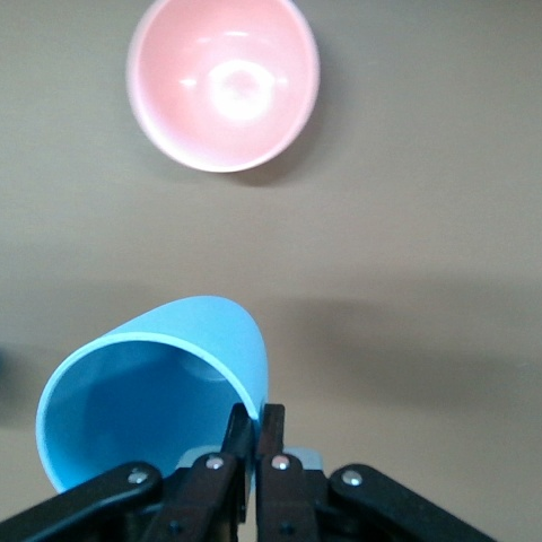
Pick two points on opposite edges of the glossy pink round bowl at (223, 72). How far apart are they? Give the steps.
True size ≈ 13.6 cm
Edge pixels: (128, 85), (317, 85)
Size in pixels = 317 - 128 = 189 px
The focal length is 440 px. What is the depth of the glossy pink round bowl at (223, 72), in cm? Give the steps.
Distance = focal length * true size / size in pixels = 440 * 13.6 / 189 = 31.7 cm
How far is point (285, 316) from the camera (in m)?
0.387
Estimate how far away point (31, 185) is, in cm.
39.1
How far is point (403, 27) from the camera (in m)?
0.341
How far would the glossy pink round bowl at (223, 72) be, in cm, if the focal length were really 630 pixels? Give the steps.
Distance = focal length * true size / size in pixels = 630 * 13.6 / 189 = 45.3 cm
